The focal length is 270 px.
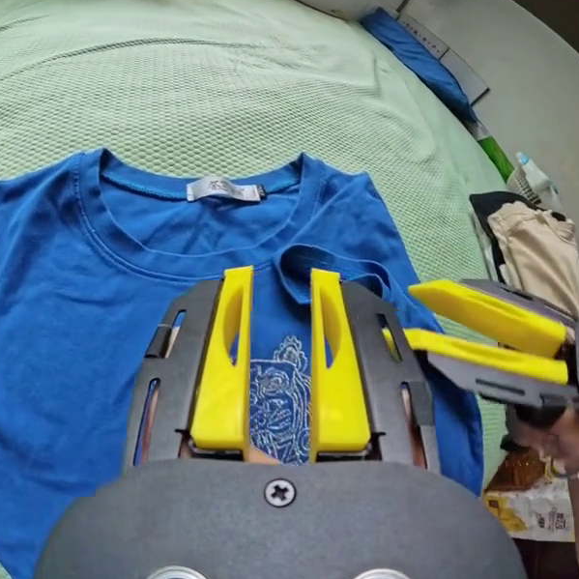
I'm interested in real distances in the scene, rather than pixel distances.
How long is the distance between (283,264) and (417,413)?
184mm

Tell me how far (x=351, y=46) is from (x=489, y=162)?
0.65 meters

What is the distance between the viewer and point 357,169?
35.5 cm

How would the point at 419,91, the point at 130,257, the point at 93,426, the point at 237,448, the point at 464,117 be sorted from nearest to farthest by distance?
1. the point at 237,448
2. the point at 93,426
3. the point at 130,257
4. the point at 419,91
5. the point at 464,117

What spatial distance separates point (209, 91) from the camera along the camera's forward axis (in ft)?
0.96

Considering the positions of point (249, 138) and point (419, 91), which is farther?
point (419, 91)

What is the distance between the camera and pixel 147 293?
0.19m

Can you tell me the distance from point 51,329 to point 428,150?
676 millimetres

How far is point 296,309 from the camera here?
240 mm

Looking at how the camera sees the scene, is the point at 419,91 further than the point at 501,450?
Yes

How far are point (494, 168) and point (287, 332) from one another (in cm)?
108.3

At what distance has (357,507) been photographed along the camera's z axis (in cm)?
4.4

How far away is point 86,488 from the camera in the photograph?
0.12 metres

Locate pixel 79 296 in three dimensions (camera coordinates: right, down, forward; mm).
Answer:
(-156, 5, 166)

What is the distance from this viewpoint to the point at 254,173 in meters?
0.28

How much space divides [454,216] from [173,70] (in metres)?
0.51

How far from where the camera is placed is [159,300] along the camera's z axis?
7.63 inches

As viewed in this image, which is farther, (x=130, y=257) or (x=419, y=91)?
(x=419, y=91)

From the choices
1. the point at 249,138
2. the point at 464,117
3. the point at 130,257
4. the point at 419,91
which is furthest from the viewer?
the point at 464,117

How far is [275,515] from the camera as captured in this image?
43 millimetres

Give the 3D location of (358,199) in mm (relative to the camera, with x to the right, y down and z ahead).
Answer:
(80, -104, 300)

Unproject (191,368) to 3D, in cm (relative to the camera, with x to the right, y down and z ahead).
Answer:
(-3.0, 2.4, 7.7)

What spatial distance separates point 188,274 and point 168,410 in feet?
0.53
